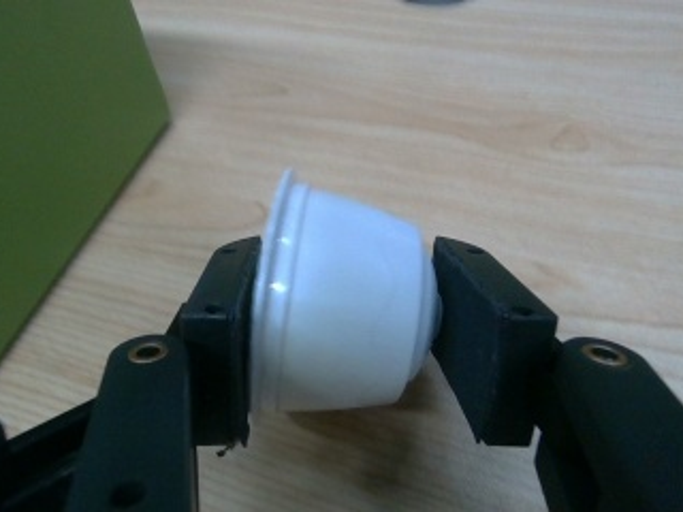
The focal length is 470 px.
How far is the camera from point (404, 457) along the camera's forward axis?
10.4 centimetres

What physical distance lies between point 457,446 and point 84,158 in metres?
0.127

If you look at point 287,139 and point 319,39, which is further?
point 319,39

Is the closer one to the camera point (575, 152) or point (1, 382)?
point (1, 382)

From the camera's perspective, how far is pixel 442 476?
0.102 meters

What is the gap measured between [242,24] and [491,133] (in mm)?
133

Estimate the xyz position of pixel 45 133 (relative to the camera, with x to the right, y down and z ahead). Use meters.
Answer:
(-0.078, -0.033, 0.116)

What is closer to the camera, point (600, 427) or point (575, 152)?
point (600, 427)

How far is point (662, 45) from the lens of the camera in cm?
19.8

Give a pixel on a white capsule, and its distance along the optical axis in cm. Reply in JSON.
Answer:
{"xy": [336, 310], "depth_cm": 7.8}

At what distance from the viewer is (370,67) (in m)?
0.195

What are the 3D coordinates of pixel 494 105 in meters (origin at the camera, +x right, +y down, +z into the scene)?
(0.056, -0.056, 0.177)

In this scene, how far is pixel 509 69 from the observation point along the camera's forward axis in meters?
0.191

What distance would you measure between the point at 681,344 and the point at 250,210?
121mm

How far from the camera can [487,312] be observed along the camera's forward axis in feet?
0.247

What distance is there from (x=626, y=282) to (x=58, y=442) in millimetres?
136

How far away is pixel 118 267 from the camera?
0.443 ft

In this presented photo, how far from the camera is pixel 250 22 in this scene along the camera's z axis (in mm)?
222
